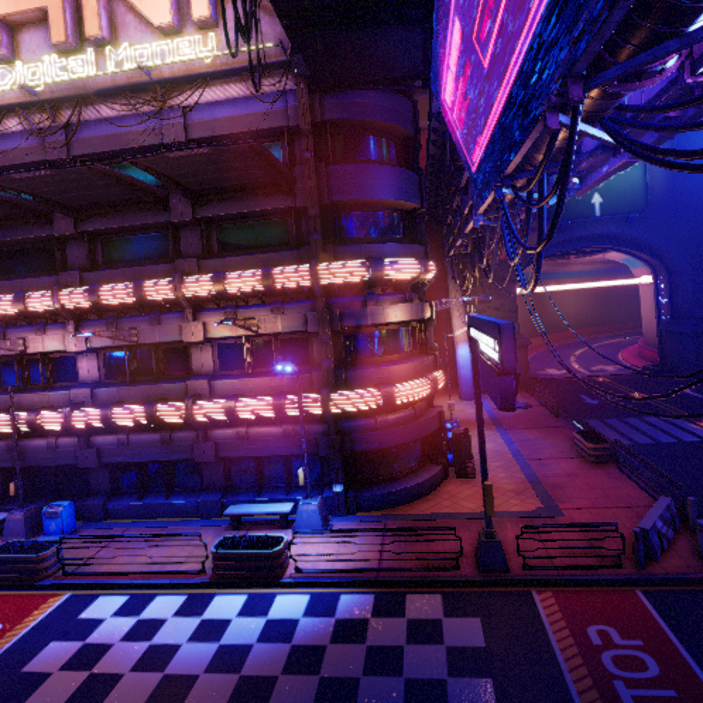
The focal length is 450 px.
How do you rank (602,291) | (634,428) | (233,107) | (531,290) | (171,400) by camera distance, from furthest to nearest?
1. (602,291)
2. (634,428)
3. (171,400)
4. (233,107)
5. (531,290)

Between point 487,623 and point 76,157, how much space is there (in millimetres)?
21302

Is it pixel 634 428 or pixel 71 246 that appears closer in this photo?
pixel 71 246

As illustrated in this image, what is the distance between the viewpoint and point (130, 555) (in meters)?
14.9

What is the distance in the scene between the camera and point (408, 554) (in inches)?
571

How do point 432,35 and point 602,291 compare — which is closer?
point 432,35

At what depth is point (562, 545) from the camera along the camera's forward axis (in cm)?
1410

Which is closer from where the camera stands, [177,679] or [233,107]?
[177,679]

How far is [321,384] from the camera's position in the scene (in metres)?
17.1

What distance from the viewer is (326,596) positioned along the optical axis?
43.3 feet

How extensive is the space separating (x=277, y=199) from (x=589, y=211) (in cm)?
2830

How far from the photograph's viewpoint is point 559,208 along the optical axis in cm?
772

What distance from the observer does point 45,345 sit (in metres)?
18.8

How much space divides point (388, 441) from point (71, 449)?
42.6 feet

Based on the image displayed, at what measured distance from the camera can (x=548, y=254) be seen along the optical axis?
38085 mm

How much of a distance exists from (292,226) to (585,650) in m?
15.2

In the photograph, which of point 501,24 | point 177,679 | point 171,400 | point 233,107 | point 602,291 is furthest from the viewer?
point 602,291

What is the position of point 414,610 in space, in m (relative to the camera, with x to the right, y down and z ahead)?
(1.65, 6.62, 12.26)

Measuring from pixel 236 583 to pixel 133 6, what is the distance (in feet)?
63.5

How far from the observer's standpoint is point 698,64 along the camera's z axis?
20.0ft

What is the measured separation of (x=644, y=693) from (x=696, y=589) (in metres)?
4.17

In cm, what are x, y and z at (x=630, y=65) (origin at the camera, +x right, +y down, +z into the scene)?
(365, -374, 551)

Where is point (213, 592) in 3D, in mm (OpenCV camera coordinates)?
(-3996, 6946, 13955)
